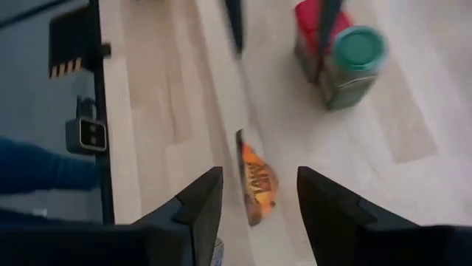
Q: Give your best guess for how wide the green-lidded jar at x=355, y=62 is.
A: 5.2 centimetres
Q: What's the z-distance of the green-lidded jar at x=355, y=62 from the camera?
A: 20.4 centimetres
